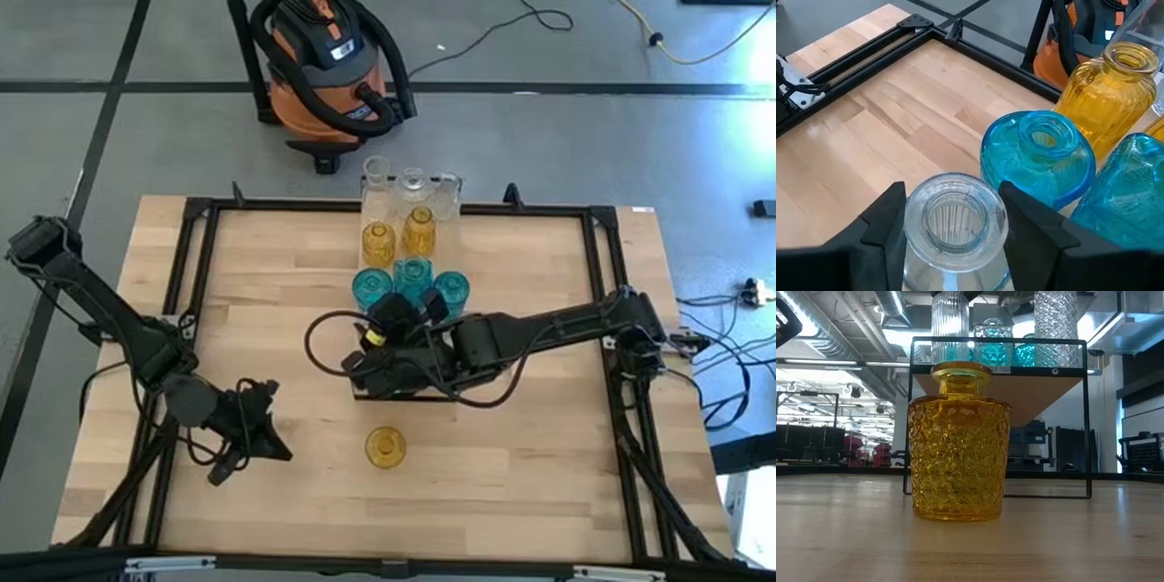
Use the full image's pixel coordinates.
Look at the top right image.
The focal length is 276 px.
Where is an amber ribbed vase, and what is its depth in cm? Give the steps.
Pixel: (1104, 88)
Edges: (1077, 67), (1139, 119)
Size in pixels = sqrt((1139 - 1077)**2 + (119 - 67)**2) = 81 px
Real size ~ 6.0 cm
Distance from the camera = focal length * real size / size in pixels = 276 * 6.0 / 81 = 20.4 cm
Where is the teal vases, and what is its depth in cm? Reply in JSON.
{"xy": [1042, 159], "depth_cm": 15.5}
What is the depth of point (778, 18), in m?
2.35
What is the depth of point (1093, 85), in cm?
20.1
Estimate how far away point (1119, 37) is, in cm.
27.3
